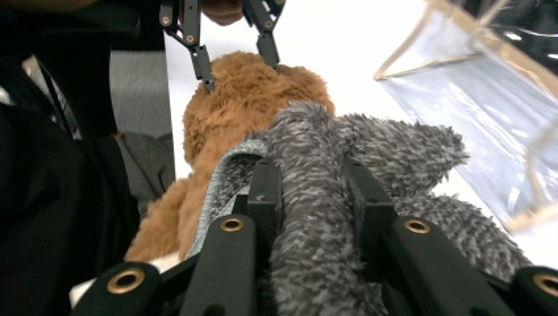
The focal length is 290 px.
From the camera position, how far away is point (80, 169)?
1.064 feet

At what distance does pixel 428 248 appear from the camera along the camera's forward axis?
0.063 metres

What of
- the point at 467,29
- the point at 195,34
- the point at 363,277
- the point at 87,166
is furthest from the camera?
the point at 467,29

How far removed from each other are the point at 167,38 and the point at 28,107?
1.089m

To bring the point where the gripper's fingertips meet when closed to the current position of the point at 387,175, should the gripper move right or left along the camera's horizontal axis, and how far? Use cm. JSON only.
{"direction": "right", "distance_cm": 3.7}

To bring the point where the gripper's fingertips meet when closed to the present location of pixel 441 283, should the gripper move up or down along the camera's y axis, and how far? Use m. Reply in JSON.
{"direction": "down", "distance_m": 0.017}

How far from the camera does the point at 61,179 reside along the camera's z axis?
30.3 centimetres

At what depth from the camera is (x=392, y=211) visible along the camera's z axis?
0.245ft

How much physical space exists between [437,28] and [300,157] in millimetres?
530

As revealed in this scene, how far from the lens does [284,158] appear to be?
0.323 ft

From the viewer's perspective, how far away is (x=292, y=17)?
50.9 centimetres

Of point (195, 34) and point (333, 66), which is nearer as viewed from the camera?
point (195, 34)

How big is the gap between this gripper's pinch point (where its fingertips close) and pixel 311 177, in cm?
2.5

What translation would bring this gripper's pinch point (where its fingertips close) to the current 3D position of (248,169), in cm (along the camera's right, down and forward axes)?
(-2.3, -0.2, 1.6)

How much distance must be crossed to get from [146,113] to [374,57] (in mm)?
1146

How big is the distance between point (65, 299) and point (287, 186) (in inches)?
11.64

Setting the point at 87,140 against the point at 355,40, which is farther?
the point at 355,40

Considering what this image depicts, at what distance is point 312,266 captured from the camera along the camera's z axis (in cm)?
6.6

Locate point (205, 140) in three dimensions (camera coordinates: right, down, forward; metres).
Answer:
(-0.052, -0.013, 0.202)

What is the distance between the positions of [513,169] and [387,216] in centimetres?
32.6

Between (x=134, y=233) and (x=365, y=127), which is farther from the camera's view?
(x=134, y=233)

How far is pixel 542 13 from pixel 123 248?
58.8cm

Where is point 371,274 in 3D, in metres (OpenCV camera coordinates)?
(0.025, 0.032, 0.078)

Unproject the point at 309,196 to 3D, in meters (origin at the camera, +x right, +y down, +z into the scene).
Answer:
(0.009, 0.011, 0.082)

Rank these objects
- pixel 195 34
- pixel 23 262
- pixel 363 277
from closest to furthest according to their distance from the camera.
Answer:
pixel 363 277 < pixel 195 34 < pixel 23 262

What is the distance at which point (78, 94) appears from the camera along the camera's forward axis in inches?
18.52

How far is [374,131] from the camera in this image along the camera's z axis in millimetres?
140
